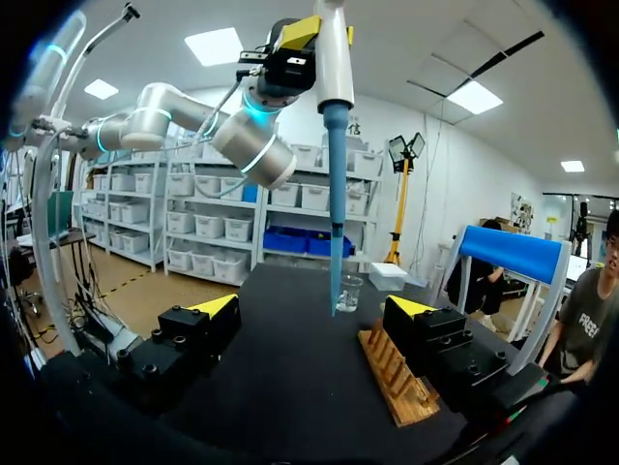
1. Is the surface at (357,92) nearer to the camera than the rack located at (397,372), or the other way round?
the rack located at (397,372)
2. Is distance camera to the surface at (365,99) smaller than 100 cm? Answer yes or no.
no
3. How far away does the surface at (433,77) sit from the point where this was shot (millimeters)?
1521 mm
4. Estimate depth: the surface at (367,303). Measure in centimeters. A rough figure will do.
55 cm
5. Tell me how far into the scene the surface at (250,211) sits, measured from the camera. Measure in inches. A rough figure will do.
96 in
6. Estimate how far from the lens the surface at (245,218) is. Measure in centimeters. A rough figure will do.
244 cm
